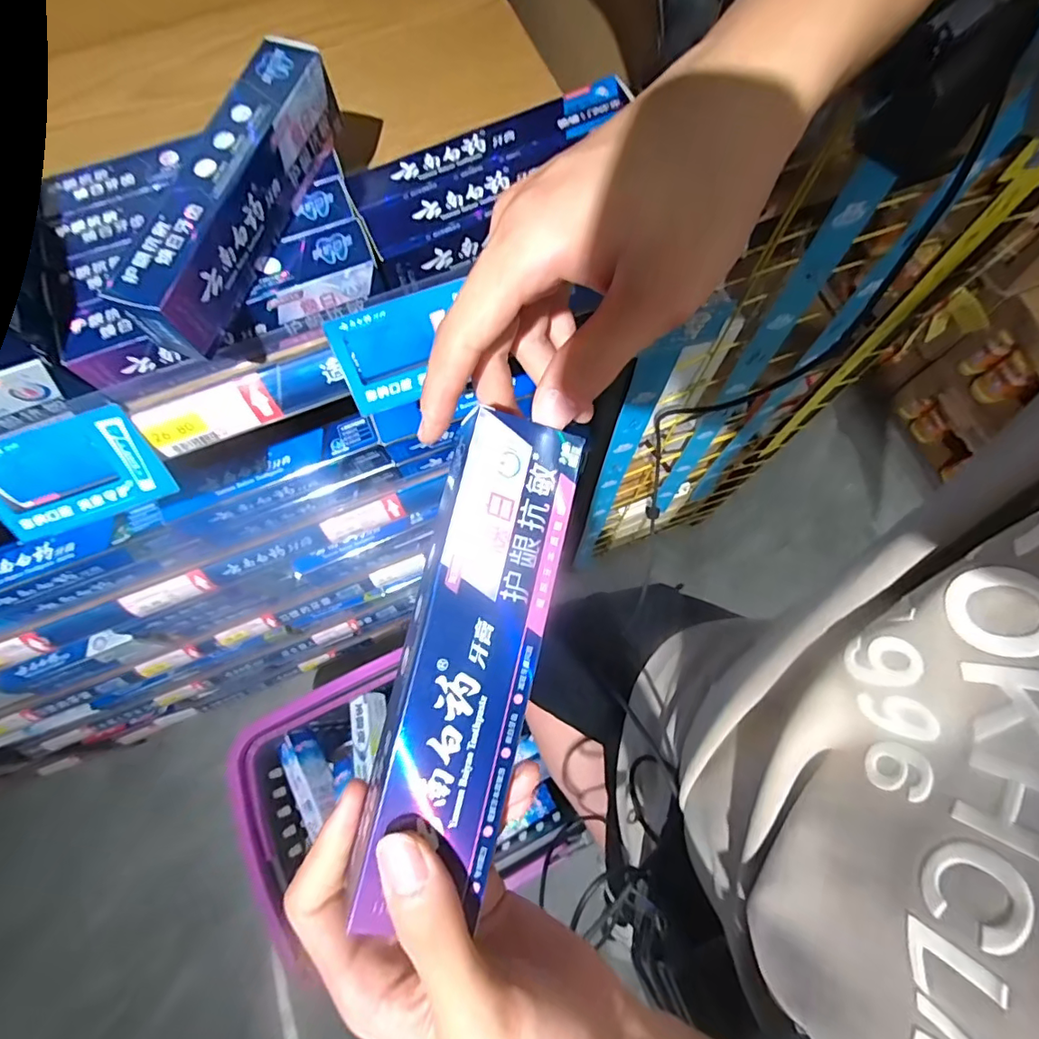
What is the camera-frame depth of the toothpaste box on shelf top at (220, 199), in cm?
30.8
